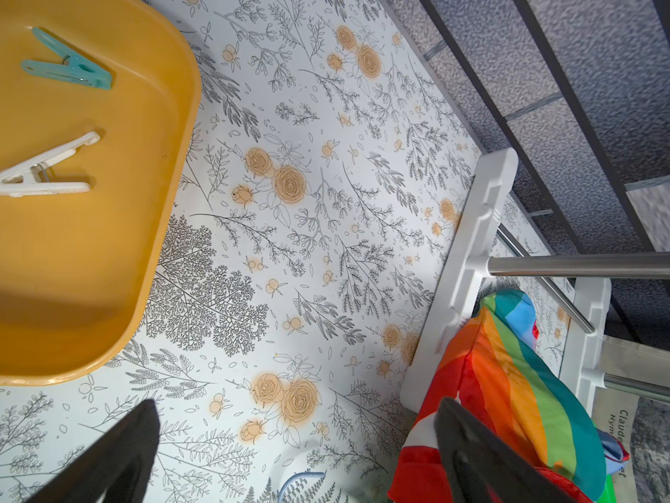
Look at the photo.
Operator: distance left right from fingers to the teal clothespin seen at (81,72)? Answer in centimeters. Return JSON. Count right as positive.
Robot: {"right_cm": -16.9}
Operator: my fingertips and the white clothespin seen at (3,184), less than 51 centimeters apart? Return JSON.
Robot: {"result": true}
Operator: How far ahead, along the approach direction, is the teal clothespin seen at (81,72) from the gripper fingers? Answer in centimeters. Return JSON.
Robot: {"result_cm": 19.7}
